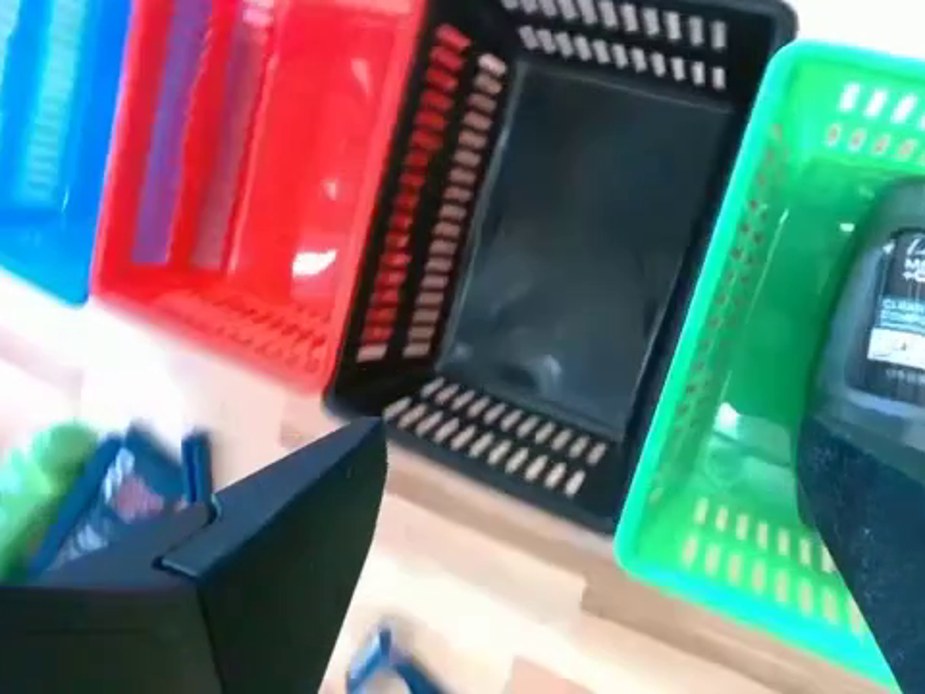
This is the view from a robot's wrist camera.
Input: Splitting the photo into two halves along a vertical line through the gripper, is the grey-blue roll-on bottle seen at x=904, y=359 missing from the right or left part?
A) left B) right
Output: A
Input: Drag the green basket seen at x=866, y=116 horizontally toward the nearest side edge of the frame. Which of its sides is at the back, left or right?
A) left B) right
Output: A
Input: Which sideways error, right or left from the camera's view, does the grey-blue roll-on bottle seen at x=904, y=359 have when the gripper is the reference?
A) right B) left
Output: A
